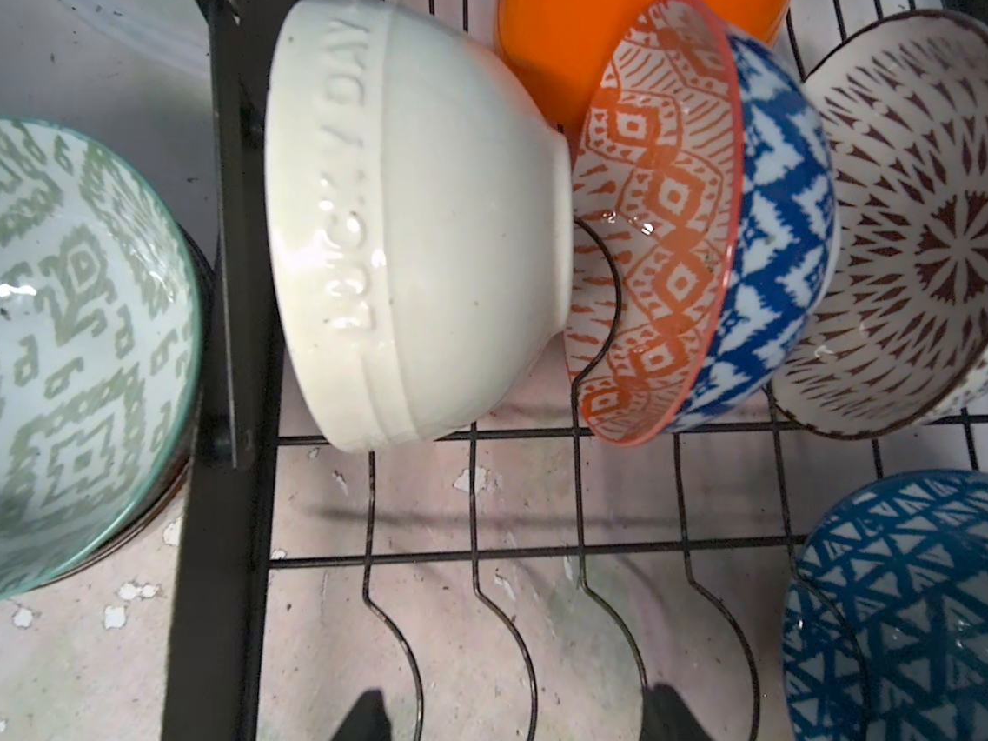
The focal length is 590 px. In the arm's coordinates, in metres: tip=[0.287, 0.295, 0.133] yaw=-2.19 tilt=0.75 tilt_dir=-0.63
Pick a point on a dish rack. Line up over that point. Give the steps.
Dish rack: at (215, 559)
Spot straight below the gripper: (499, 636)
Gap right in the image ~ -0.076 m
Gap up in the image ~ 0.024 m
Image right, in the arm's axes = (cos(yaw), sin(yaw)) = (cos(-2.19), sin(-2.19)) = (-0.580, -0.814)
Image up, in the arm's axes = (-sin(yaw), cos(yaw)) = (0.814, -0.580)
Move = gap right * image right + gap up * image up = -0.076 * (-0.580, -0.814) + 0.024 * (0.814, -0.580) = (0.064, 0.048) m
Goal = tip + move = (0.287, 0.295) + (0.064, 0.048) = (0.351, 0.343) m
Distance to move = sqrt(0.064**2 + 0.048**2) = 0.080 m
Already lined up (within 0.02 m)? 0.080 >= 0.02, so no
